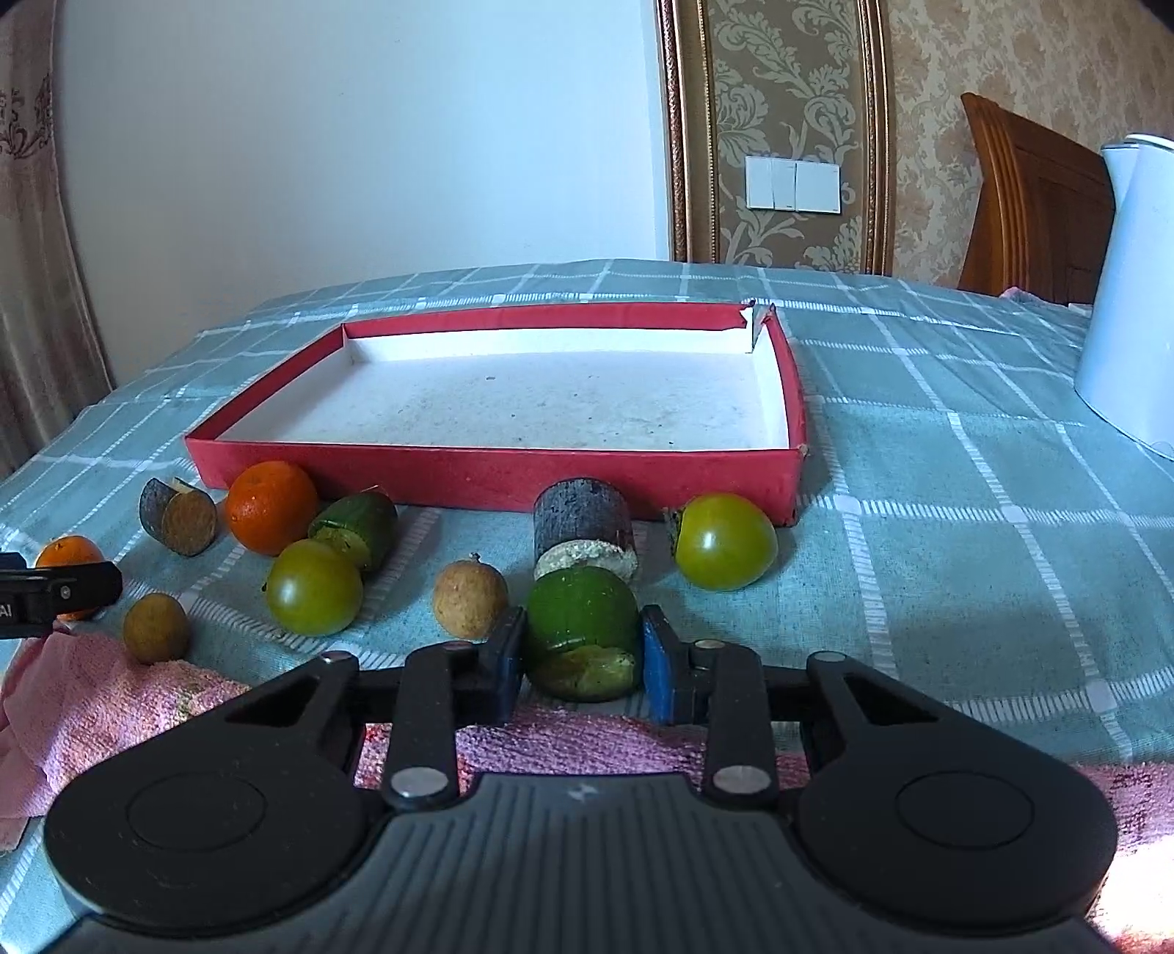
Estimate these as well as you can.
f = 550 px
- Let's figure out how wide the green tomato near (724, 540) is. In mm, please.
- Roughly 35 mm.
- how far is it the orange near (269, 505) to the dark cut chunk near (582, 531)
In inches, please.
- Roughly 5.3 in.
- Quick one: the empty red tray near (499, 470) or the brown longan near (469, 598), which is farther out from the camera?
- The empty red tray.
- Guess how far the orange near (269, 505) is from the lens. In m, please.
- Roughly 0.201 m.
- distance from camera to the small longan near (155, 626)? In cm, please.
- Roughly 15.1 cm.
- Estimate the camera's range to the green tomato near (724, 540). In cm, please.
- Roughly 16.9 cm.
